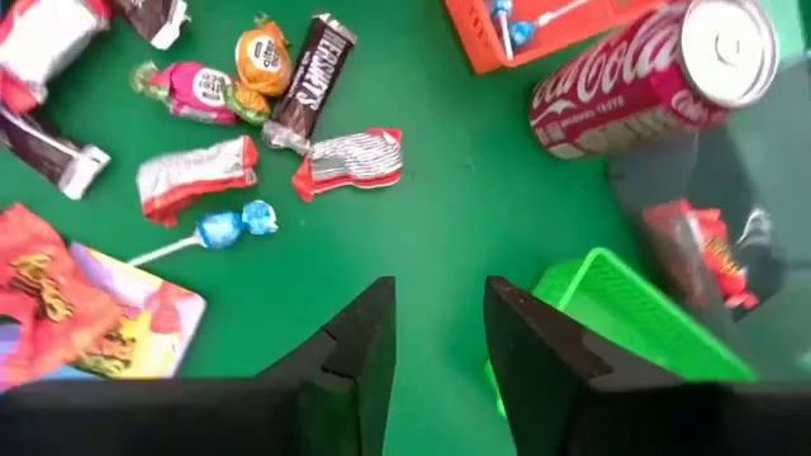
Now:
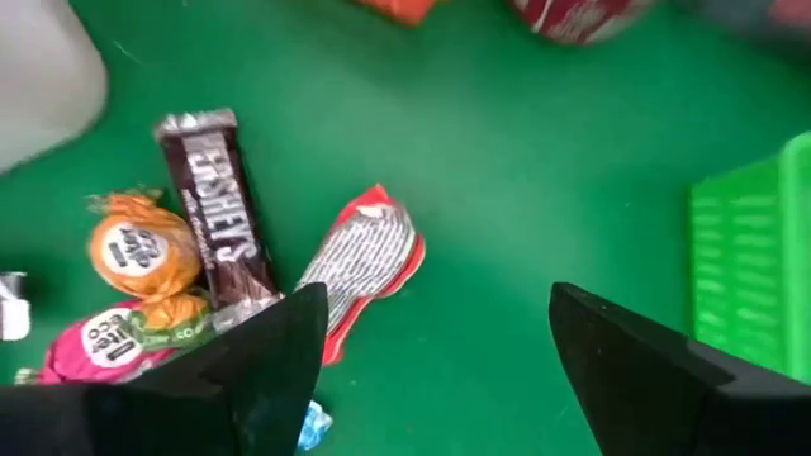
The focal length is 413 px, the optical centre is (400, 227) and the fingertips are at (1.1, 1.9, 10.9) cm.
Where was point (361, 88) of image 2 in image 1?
[426, 83]
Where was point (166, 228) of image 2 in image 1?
[283, 59]
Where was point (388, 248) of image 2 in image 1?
[383, 160]
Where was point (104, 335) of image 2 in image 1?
[209, 81]
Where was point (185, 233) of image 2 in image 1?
[288, 70]
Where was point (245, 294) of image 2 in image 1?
[291, 124]
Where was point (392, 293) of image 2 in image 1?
[365, 187]
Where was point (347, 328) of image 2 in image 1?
[327, 187]
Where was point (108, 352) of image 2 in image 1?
[204, 91]
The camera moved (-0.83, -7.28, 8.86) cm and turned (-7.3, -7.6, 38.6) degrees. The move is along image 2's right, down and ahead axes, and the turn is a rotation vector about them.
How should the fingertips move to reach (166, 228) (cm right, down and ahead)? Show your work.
Match in image 1: (283, 59)
Lens distortion: small
With the camera's turn undone = (283, 59) rotated by (7.3, 7.6, -38.6) degrees = (237, 102)
Disparity in y = 102 - 228 = -126 px
Pixels from centre = 102 - 227 = -125 px
Depth = (focal length * move down - pixels from centre * move ahead) / disparity = (413 * (-7.28) - (-125) * 8.86) / (-126) = (-3006.64 - (-1107.5)) / (-126) = -1899.14 / (-126) = 15.1 cm
Right of the camera = (x - centre x) * depth / focal length = (166 - 400) * 15.1 / 413 = -8.6 cm
Down from the camera = (y - centre y) * depth / focal length = (228 - 227) * 15.1 / 413 = 0.0 cm
From the fingertips = (right, down, depth) - fingertips = (-8.6, 0.0, 15.1) - (1.1, 1.9, 10.9) = (-9.7, -1.9, 4.2) cm
Is that point where the fingertips would close? no
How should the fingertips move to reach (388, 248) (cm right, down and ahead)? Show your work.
Match in image 1: (383, 160)
Lens distortion: small
With the camera's turn undone = (383, 160) rotated by (7.3, 7.6, -38.6) degrees = (378, 117)
Disparity in y = 117 - 248 = -131 px
Pixels from centre = 117 - 227 = -110 px
Depth = (focal length * move down - pixels from centre * move ahead) / disparity = (413 * (-7.28) - (-110) * 8.86) / (-131) = (-3006.64 - (-974.6)) / (-131) = -2032.04 / (-131) = 15.5 cm
Right of the camera = (x - centre x) * depth / focal length = (388 - 400) * 15.5 / 413 = -0.5 cm
Down from the camera = (y - centre y) * depth / focal length = (248 - 227) * 15.5 / 413 = 0.8 cm
From the fingertips = (right, down, depth) - fingertips = (-0.5, 0.8, 15.5) - (1.1, 1.9, 10.9) = (-1.6, -1.1, 4.6) cm
Is that point where the fingertips would close? no
